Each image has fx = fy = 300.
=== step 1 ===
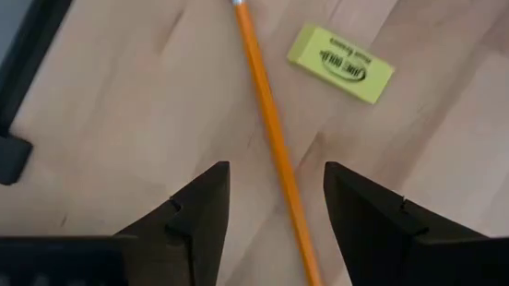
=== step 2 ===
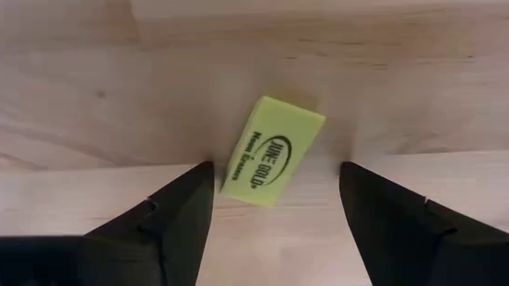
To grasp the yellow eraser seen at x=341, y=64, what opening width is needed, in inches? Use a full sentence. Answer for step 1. Edge to edge, the yellow eraser seen at x=341, y=64 spans 0.9in.
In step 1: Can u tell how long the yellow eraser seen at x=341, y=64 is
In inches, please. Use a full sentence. Along its longest axis, the yellow eraser seen at x=341, y=64 measures 1.9in.
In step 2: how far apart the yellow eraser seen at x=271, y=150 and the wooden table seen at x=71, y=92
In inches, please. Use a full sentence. A straight line from the yellow eraser seen at x=271, y=150 to the wooden table seen at x=71, y=92 would be 2.6in long.
